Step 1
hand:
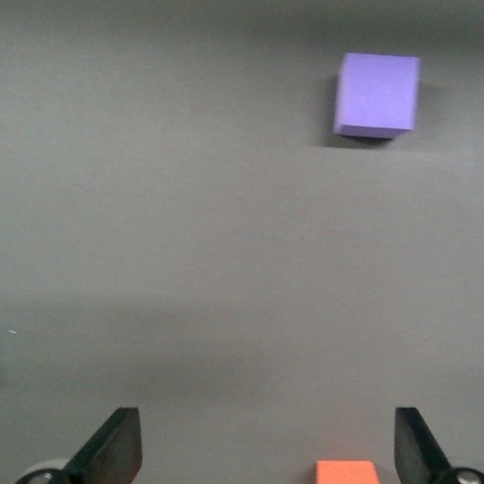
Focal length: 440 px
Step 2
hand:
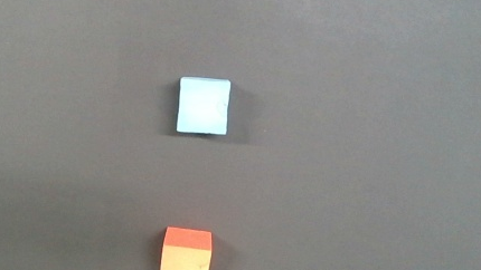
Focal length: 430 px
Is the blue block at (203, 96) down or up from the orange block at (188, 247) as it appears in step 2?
up
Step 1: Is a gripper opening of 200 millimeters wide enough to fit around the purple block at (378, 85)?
yes
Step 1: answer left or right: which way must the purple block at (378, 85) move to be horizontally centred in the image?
left
